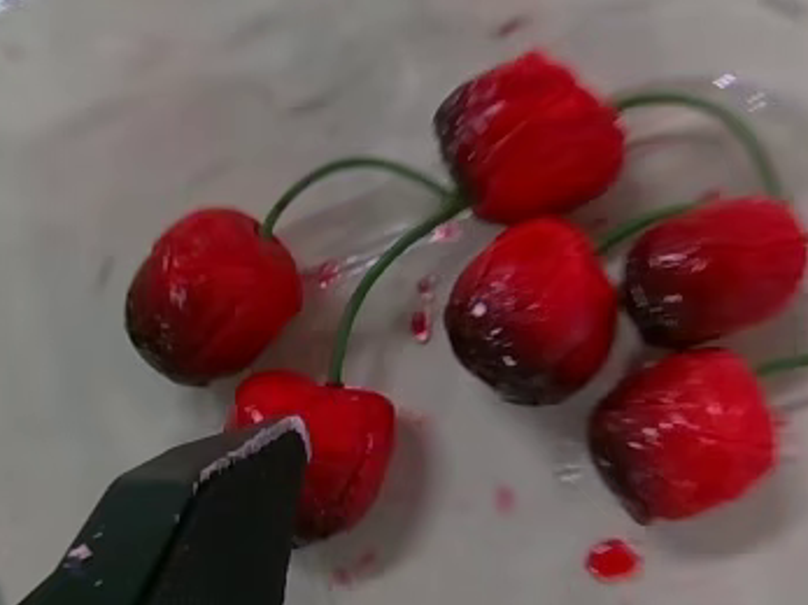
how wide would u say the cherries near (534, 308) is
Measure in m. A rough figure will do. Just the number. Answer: 0.03
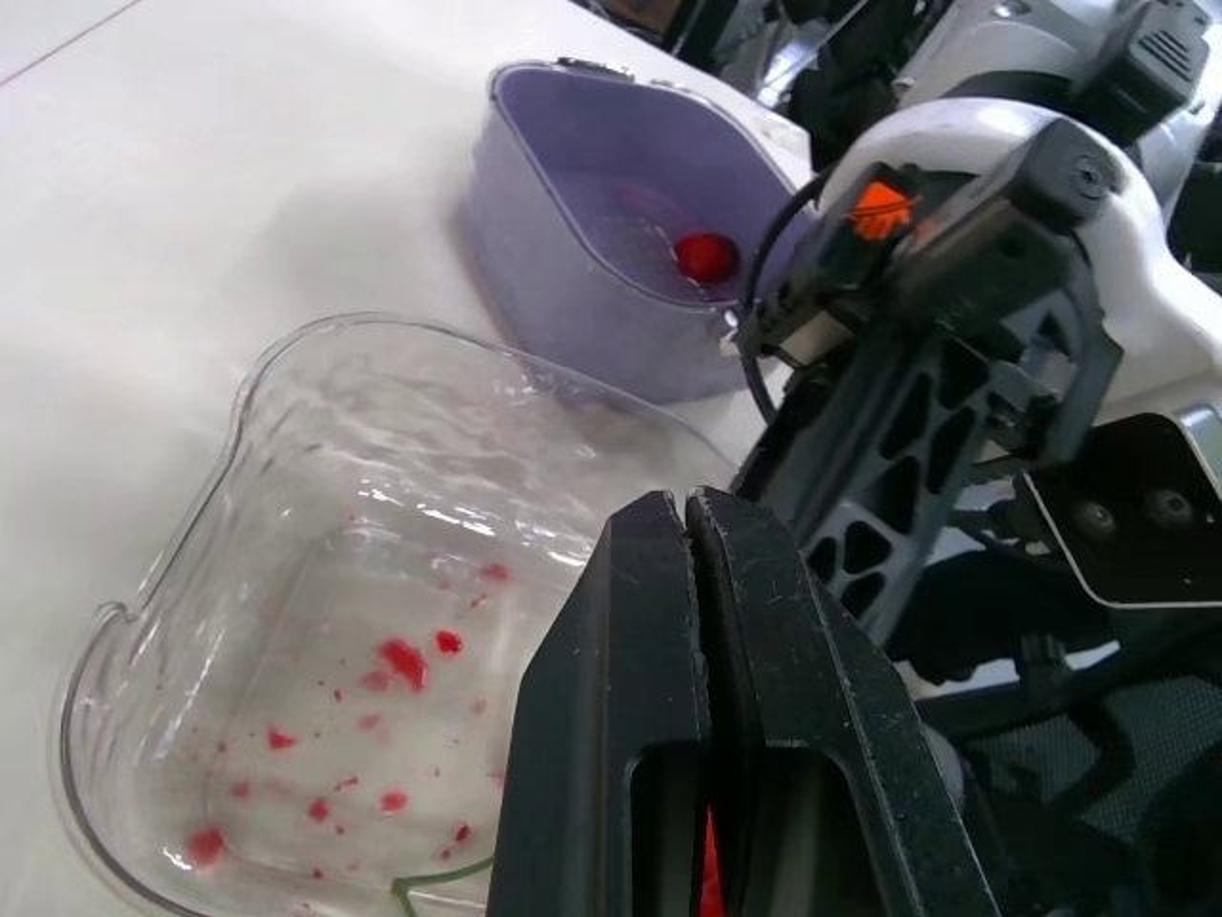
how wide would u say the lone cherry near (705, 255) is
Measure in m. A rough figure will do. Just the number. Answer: 0.03
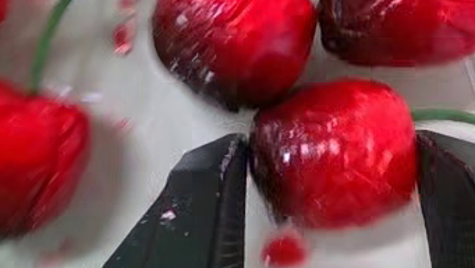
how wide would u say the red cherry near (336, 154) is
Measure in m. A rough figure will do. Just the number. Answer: 0.03
